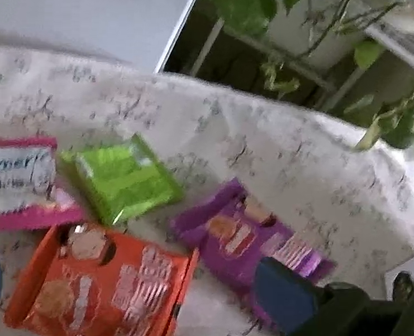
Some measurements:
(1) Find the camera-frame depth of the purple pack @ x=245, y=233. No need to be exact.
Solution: roughly 12 inches
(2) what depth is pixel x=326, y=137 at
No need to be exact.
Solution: roughly 20 inches
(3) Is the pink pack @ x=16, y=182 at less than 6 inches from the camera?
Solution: nope
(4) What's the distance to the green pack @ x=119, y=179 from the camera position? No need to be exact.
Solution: roughly 12 inches
